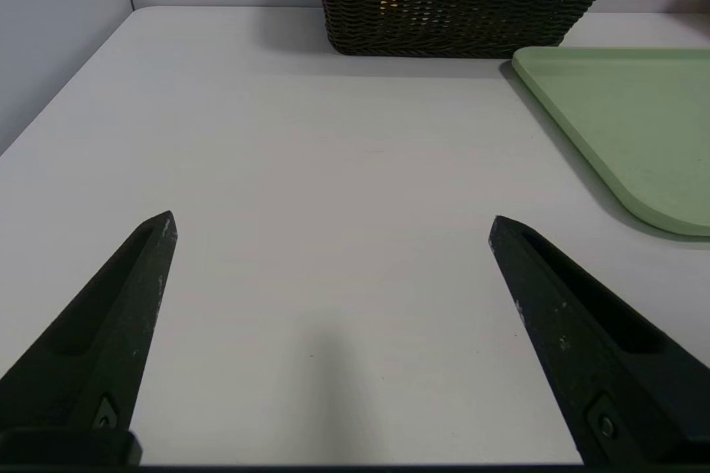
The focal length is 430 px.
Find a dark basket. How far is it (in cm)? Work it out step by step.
Pixel: (451, 29)
Opposite edges: (326, 29), (569, 29)
Span in pixels = 569 - 326 = 243 px
Physical span ≈ 23.8 cm
Depth = focal length × physical span / span in pixels = 430 × 23.8 / 243 = 42.1 cm
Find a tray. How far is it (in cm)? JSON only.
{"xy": [634, 119], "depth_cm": 34.7}
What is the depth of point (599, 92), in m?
0.381
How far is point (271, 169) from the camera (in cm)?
29.8
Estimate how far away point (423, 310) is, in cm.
21.3
